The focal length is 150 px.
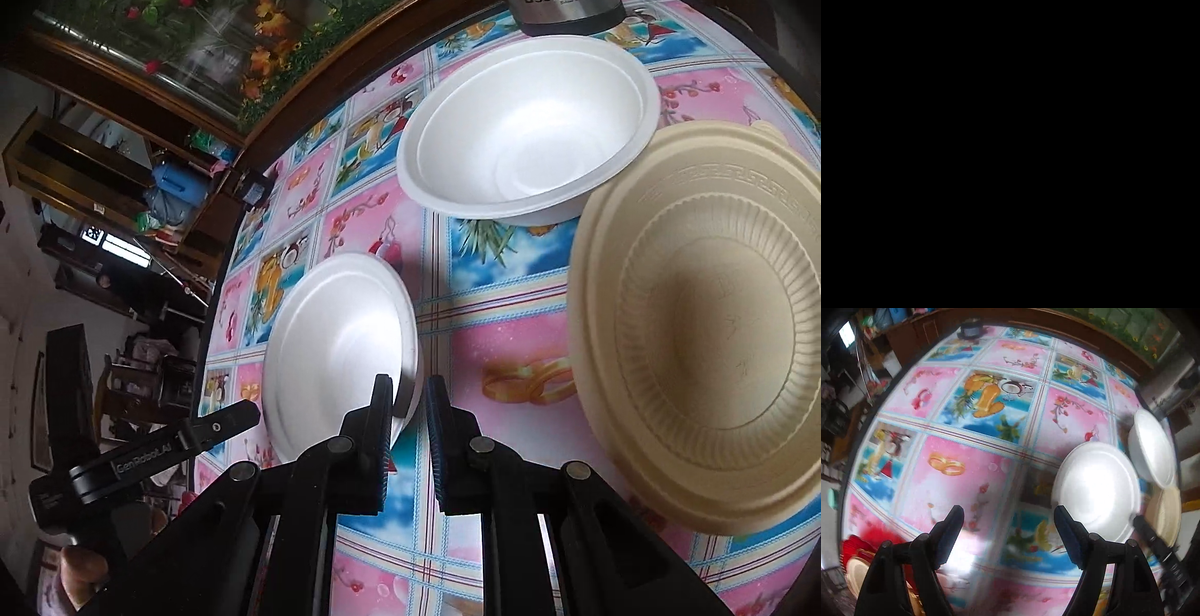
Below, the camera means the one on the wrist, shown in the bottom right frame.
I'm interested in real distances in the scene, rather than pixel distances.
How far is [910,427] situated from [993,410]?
134mm

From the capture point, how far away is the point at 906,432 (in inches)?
7.18

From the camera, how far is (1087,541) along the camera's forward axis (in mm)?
68

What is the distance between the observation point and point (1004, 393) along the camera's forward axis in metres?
0.21

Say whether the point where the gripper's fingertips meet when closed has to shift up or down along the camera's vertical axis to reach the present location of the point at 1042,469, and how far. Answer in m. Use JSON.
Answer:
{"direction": "up", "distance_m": 0.033}

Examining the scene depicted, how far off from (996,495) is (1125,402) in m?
0.35

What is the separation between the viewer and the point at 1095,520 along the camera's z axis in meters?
0.15

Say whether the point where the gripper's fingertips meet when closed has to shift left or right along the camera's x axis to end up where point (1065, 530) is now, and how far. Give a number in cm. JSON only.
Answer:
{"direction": "right", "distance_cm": 3.9}

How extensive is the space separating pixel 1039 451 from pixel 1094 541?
0.14 meters

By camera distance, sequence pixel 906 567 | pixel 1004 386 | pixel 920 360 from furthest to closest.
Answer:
pixel 920 360 → pixel 1004 386 → pixel 906 567

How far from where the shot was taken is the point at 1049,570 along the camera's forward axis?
0.15 metres

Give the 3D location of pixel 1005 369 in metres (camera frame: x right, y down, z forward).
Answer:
(-0.006, -0.182, 0.224)

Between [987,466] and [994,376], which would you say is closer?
[987,466]

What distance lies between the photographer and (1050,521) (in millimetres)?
164

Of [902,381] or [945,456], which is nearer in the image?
[945,456]

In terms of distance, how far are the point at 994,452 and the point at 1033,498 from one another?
0.243 ft

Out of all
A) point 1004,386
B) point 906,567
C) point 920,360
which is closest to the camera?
point 906,567

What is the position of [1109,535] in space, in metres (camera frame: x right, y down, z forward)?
(0.125, 0.084, 0.136)

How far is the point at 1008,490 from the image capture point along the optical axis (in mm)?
171

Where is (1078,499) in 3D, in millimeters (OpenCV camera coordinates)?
(84, 38, 159)

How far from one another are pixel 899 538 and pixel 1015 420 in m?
0.23

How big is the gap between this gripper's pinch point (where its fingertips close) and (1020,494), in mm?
42

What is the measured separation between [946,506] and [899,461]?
102 mm

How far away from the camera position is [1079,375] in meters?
0.24

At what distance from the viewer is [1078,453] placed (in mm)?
140

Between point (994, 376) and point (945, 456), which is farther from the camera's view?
point (994, 376)

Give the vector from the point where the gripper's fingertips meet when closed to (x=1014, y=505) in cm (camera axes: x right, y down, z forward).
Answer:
(0.7, 0.9, 3.6)
